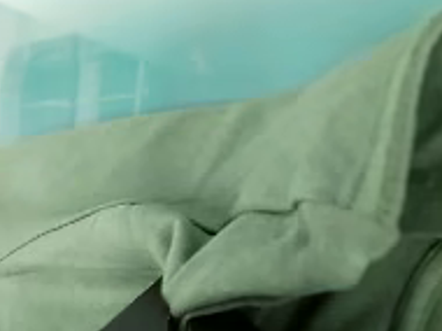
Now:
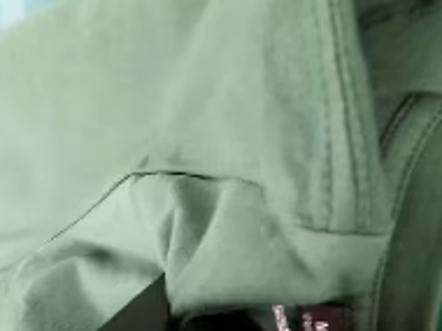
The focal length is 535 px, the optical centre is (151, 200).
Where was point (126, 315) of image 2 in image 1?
on the gripper
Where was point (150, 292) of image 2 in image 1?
on the gripper
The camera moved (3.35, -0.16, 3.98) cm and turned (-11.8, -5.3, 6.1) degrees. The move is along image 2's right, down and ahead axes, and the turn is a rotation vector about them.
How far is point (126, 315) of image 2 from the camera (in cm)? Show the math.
Same point in image 1: it moves with the camera, so can't triangulate
Estimated depth ≈ 12.9 cm
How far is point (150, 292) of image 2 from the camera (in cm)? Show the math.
Same point in image 1: it moves with the camera, so can't triangulate
Estimated depth ≈ 14.7 cm
